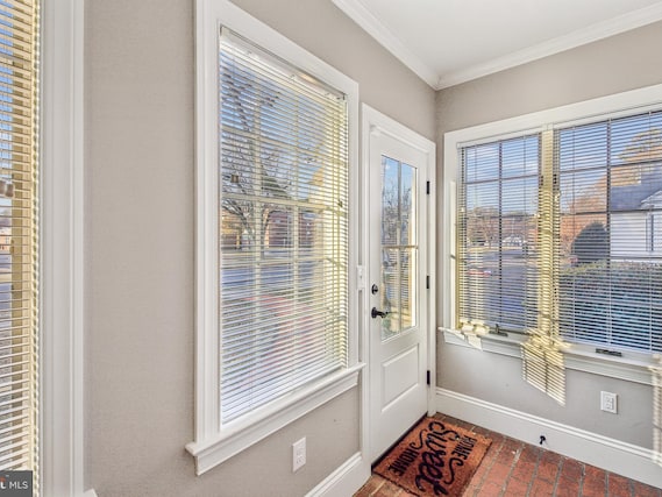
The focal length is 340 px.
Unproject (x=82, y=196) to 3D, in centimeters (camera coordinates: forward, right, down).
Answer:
(89, -67, -14)

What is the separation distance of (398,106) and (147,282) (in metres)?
1.96

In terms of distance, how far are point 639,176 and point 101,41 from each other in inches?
106

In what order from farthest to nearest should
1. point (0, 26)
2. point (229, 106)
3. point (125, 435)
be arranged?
1. point (229, 106)
2. point (125, 435)
3. point (0, 26)

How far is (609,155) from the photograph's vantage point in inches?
82.9

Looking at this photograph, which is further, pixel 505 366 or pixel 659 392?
pixel 505 366

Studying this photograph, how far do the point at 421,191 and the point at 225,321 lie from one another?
186 cm

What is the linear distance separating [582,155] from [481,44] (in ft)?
3.22

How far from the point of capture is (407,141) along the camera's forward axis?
7.79ft

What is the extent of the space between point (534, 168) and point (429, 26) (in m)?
1.18

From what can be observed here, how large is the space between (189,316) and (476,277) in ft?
7.15

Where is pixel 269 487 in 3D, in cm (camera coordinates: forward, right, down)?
(141, -26, 101)

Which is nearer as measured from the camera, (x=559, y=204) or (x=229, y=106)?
(x=229, y=106)

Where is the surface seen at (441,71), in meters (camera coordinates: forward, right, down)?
(2.64, 0.86, -1.38)

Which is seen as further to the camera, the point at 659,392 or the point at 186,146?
the point at 659,392

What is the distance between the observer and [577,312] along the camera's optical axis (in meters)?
2.22

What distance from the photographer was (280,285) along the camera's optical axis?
1464 millimetres

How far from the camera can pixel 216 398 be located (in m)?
1.20

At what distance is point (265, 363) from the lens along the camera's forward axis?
1400mm

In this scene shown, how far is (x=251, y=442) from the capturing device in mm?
1316

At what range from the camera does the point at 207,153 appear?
1169mm

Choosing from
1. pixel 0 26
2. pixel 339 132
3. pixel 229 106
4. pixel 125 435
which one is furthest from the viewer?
pixel 339 132

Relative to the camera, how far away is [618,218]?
2.08m
